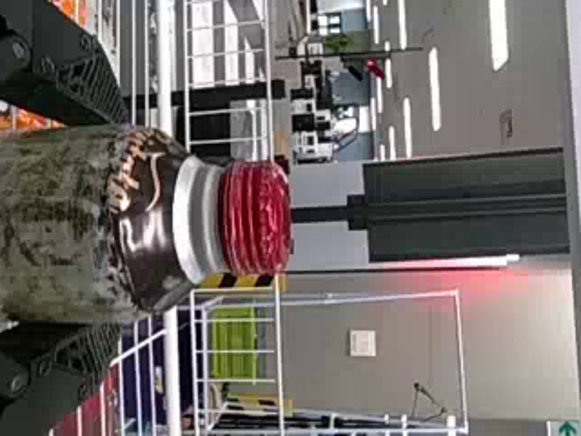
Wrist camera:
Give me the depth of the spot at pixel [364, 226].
48.3in
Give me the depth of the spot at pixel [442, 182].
50.7in
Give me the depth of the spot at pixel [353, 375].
75.3in
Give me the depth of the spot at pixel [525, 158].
49.6in
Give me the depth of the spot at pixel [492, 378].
73.3in
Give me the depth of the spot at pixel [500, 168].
49.9in
